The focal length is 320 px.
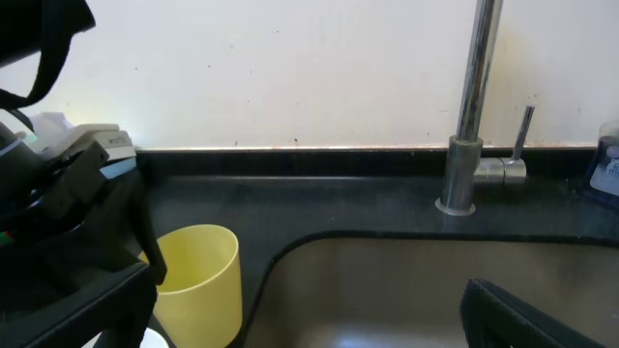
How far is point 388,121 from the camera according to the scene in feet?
1.526

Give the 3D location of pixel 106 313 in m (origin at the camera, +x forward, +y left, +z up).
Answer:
(0.074, 0.047, -0.032)

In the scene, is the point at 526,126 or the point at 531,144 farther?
the point at 531,144

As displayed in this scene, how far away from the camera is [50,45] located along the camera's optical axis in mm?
157

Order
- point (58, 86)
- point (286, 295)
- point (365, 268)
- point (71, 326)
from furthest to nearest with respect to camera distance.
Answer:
point (58, 86), point (365, 268), point (286, 295), point (71, 326)

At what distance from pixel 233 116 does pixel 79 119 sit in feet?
0.896

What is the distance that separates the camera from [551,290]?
1.105 ft

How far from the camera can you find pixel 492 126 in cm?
45.8

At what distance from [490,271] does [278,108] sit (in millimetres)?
348

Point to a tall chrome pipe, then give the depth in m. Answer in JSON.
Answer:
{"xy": [472, 106], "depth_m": 0.341}

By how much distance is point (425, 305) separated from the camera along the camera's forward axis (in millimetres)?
333

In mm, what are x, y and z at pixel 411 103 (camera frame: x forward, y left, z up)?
(451, -147, 105)

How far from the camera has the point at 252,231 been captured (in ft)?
1.285

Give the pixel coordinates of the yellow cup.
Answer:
(197,280)

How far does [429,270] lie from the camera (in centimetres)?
35.7

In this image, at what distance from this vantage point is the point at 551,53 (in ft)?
1.347

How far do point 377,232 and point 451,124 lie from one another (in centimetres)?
20.7

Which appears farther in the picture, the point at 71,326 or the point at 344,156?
the point at 344,156

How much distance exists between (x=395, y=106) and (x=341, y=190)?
5.64 inches
